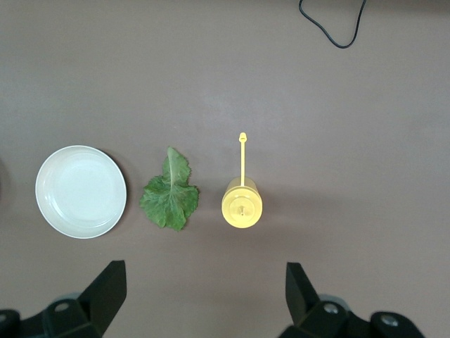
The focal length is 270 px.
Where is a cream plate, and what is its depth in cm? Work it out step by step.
Position in the image: (80, 183)
Edges: (47, 158), (113, 224)
Size in the image = sqrt((113 - 47)^2 + (224 - 158)^2) = 93 px
True size: about 19.7 cm
Depth = focal length * true size / size in the image = 270 * 19.7 / 93 = 57.2 cm
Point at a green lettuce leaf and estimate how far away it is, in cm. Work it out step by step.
Position in the image: (169, 200)
Edges: (154, 223), (188, 167)
Size in the image = sqrt((188 - 154)^2 + (223 - 167)^2) = 66 px
True size: about 14.0 cm
Depth = focal length * true size / size in the image = 270 * 14.0 / 66 = 57.3 cm
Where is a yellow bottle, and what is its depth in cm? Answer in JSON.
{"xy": [241, 201], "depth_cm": 40.5}
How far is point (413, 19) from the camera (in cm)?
52.7
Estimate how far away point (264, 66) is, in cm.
55.0
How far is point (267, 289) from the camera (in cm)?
58.4
